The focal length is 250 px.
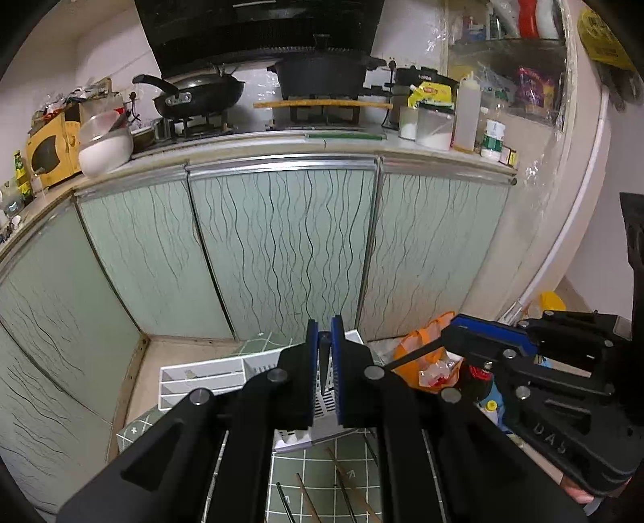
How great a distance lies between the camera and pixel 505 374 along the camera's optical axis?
0.09m

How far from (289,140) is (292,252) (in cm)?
29.2

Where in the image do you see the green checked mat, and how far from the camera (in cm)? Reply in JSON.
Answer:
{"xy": [314, 467], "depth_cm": 29.0}

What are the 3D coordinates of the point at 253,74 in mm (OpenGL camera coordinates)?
(-290, 818, -779)

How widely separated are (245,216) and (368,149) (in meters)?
0.33

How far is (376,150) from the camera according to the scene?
0.50 meters

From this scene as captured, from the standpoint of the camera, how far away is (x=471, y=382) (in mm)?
569

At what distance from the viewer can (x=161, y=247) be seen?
1.991ft

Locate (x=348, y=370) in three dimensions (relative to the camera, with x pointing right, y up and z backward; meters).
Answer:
(0.009, -0.036, -0.081)

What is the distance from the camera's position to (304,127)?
0.61m

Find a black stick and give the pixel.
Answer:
(415, 354)

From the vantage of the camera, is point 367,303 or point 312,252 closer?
point 312,252

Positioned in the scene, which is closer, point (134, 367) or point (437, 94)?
point (437, 94)

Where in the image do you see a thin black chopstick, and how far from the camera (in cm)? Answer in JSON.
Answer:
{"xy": [324, 362], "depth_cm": 11.4}

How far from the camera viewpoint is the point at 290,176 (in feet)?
1.74

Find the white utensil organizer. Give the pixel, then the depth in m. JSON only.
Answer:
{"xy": [201, 376], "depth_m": 0.234}

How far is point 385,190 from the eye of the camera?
55.0 centimetres

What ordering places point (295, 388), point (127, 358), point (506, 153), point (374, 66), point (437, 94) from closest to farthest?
1. point (295, 388)
2. point (506, 153)
3. point (374, 66)
4. point (437, 94)
5. point (127, 358)

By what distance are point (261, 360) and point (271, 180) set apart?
40.9 cm

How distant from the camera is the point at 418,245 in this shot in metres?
0.66

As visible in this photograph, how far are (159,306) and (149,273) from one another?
0.16 metres

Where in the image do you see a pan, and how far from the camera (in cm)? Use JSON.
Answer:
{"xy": [197, 95], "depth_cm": 51.8}
